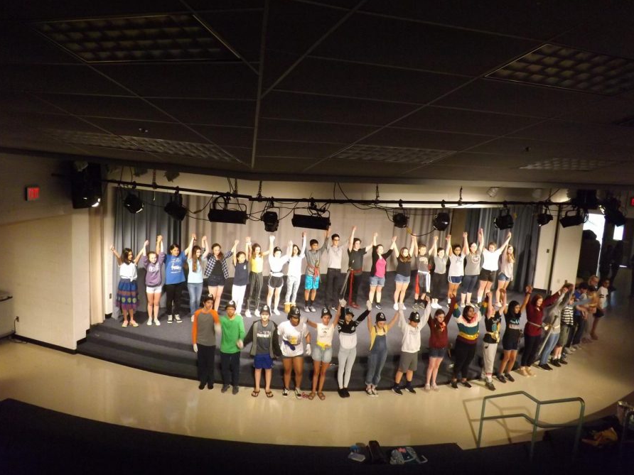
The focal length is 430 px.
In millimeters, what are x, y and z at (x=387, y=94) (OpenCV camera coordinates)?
(308, -623, 1887)

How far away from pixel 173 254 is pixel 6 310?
8.90 feet

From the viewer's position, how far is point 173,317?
7.42m

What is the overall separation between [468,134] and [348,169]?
222 centimetres

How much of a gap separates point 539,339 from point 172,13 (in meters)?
7.09

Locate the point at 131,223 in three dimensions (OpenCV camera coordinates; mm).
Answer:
(-3130, -240, 7311)

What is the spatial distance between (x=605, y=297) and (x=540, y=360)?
110 inches

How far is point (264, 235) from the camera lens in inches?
375

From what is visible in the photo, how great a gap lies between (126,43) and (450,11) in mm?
1071

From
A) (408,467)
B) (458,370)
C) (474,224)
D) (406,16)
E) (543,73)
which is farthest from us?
(474,224)

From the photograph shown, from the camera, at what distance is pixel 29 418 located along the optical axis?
439 centimetres

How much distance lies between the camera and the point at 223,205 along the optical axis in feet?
27.7

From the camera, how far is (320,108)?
2.18 meters

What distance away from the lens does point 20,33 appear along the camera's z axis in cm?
140

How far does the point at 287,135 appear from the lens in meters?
2.95

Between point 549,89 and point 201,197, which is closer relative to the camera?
point 549,89

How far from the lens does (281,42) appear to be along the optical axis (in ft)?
4.32

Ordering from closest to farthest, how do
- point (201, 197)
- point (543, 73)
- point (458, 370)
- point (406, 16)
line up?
point (406, 16)
point (543, 73)
point (458, 370)
point (201, 197)

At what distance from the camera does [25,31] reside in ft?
4.55

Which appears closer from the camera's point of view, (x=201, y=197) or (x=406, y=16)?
(x=406, y=16)

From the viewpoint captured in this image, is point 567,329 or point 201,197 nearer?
point 567,329

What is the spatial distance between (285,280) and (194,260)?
102 inches

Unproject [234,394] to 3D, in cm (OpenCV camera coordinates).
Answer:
(-108, 204, 563)
